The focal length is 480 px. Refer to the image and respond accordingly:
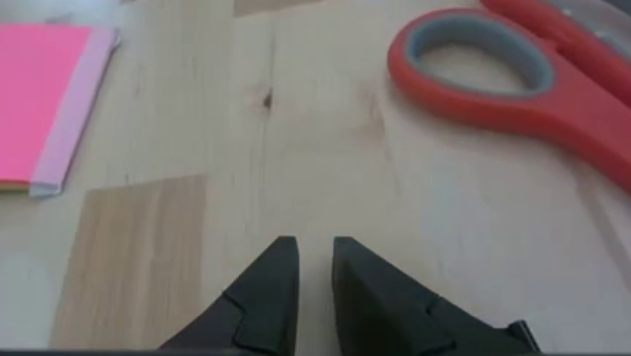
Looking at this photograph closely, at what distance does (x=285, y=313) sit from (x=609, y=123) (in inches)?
3.66

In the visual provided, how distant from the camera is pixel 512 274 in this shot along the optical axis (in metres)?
0.108

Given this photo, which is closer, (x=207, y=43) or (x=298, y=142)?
(x=298, y=142)

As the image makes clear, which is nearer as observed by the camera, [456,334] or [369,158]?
[456,334]

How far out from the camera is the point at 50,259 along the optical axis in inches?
4.94

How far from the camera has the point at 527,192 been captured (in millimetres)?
120

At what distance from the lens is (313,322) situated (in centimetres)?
10.7

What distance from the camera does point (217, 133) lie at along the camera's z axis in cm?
14.5

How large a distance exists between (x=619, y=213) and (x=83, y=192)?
140mm

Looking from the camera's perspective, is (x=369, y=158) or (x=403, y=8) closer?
(x=369, y=158)

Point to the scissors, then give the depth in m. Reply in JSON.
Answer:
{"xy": [594, 79], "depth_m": 0.130}

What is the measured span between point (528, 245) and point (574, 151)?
29 millimetres

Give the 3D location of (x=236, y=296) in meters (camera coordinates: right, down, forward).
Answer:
(-0.012, 0.018, 0.074)

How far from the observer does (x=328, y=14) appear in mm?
173

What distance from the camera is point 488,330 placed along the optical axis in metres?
0.067

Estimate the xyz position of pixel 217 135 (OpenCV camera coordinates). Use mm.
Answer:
(-30, -13, 145)

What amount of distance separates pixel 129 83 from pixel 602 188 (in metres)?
0.146

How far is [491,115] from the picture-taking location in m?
0.128
